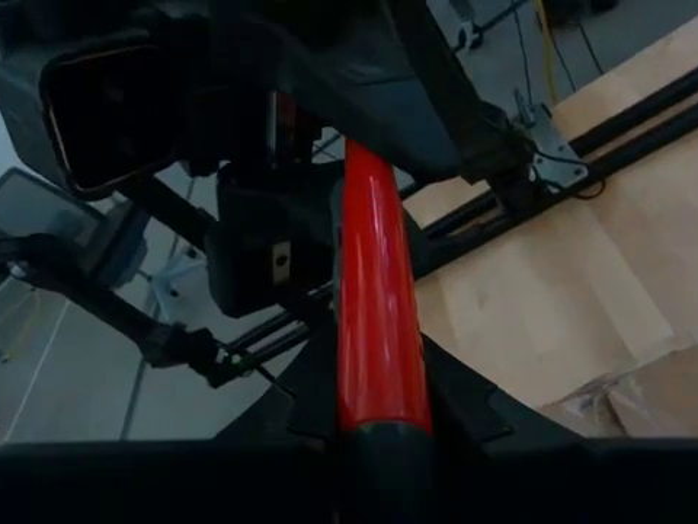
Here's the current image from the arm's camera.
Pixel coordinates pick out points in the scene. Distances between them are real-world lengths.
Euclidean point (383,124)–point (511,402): 73 mm
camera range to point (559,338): 538 mm
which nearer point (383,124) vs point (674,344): point (383,124)
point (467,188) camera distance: 745 mm
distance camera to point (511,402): 71 mm
